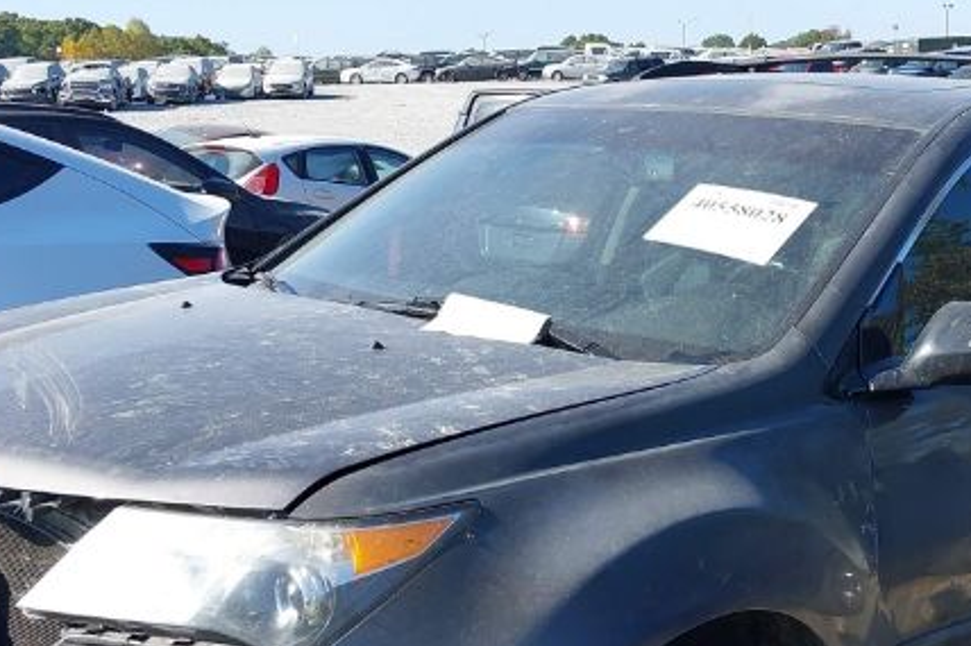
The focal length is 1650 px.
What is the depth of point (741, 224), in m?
3.670
